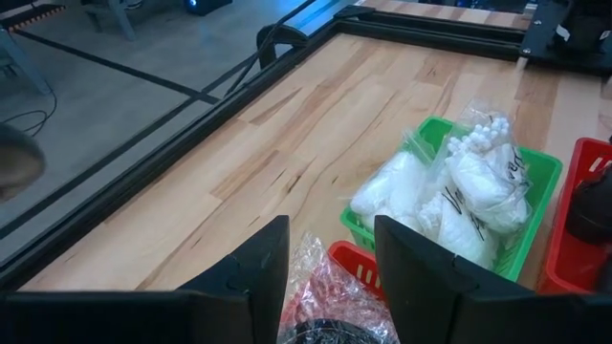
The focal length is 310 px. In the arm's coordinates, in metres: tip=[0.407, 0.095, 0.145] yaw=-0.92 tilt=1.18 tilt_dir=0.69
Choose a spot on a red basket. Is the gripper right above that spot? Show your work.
Red basket: at (575, 258)
Where the gripper would land: (341, 315)
Error right in the image ≈ 0.185 m
Error up in the image ≈ 0.064 m
Image right, in the arm's axes = (cos(yaw), sin(yaw)) = (cos(-0.92), sin(-0.92)) = (0.606, -0.796)
Image up, in the arm's axes = (-sin(yaw), cos(yaw)) = (0.796, 0.606)
Move = error right × image right + error up × image up = 0.185 × (0.606, -0.796) + 0.064 × (0.796, 0.606) = (0.163, -0.108) m
Goal = tip + move = (0.407, 0.095) + (0.163, -0.108) = (0.570, -0.013) m
Length of the move = √(0.163² + (-0.108)²) = 0.196 m
Lined up (within 0.02 m)? 0.196 ≥ 0.02, so no
